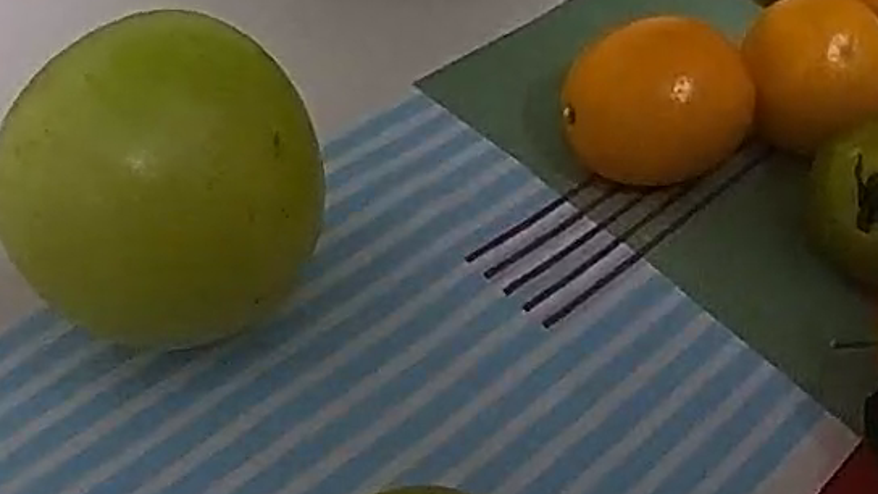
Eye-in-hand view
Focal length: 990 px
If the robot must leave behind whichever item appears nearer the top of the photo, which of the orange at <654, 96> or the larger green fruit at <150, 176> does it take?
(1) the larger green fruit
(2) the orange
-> (1)
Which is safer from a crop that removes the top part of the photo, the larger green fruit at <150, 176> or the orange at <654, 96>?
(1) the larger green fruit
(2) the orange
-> (1)
